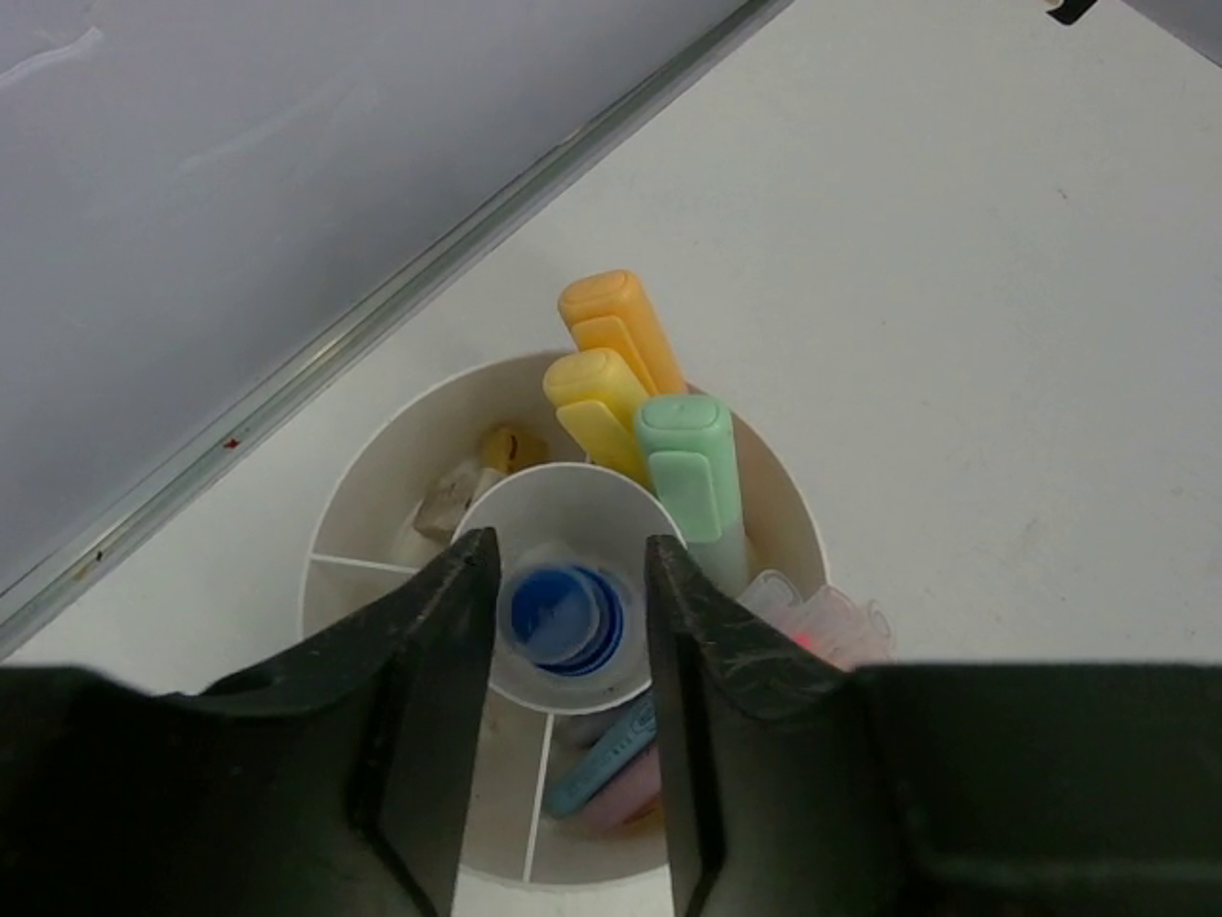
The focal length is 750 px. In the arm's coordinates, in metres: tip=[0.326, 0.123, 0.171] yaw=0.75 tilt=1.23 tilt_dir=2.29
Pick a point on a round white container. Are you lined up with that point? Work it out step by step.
Round white container: at (367, 549)
Going straight down, the gripper lands at: (562, 586)
Error right in the picture ≈ -0.058 m
Error up in the picture ≈ 0.017 m
Picture right, in the arm's axes = (cos(yaw), sin(yaw)) = (cos(0.75), sin(0.75)) = (0.732, 0.682)
Picture up, in the arm's axes = (-sin(yaw), cos(yaw)) = (-0.682, 0.732)
Move = error right × picture right + error up × picture up = -0.058 × (0.732, 0.682) + 0.017 × (-0.682, 0.732) = (-0.054, -0.027) m
Target = tip + move = (0.326, 0.123) + (-0.054, -0.027) = (0.272, 0.096) m
Length of the move = √((-0.054)² + (-0.027)²) = 0.060 m
Lined up (within 0.02 m)? 0.060 ≥ 0.02, so no
